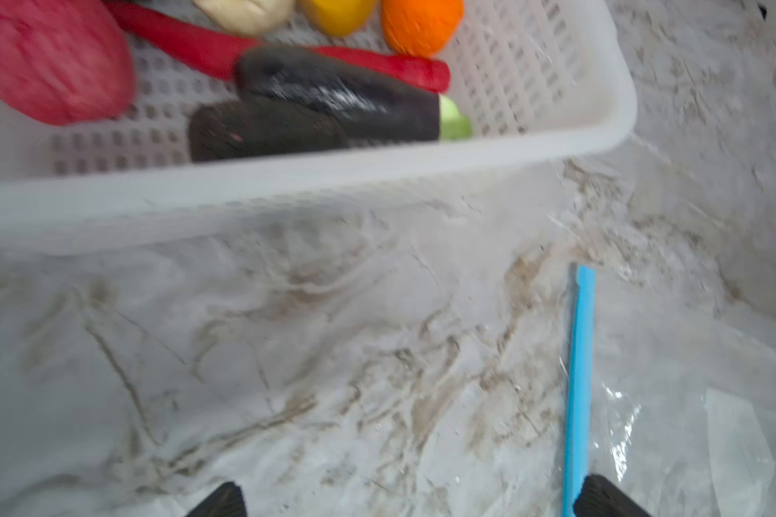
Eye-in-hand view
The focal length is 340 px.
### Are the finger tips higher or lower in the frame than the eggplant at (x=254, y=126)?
Lower.

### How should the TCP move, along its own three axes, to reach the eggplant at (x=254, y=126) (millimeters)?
Left 75 millimeters, up 85 millimeters, forward 130 millimeters.

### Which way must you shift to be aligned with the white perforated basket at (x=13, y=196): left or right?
Left.

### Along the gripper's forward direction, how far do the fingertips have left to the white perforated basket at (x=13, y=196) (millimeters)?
40 millimeters.

